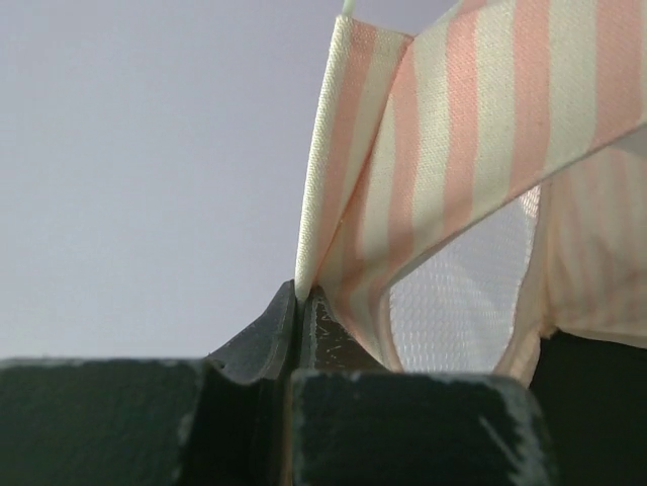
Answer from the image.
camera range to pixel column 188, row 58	41.5 centimeters
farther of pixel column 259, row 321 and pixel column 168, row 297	pixel column 168, row 297
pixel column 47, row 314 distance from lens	41.3 centimeters
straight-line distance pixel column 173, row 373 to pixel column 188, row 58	45.3 centimeters
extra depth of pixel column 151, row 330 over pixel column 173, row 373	38.1 centimeters
